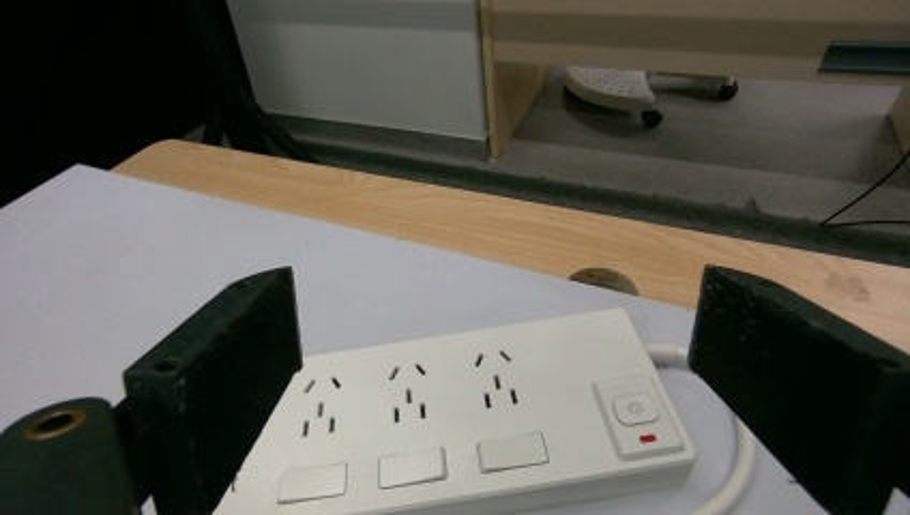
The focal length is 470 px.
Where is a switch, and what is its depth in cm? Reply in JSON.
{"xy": [516, 451], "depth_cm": 20.3}
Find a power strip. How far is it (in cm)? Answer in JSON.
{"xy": [503, 419], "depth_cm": 21.5}
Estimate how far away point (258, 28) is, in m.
1.545
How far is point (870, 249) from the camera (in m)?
1.119
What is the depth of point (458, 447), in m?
0.208
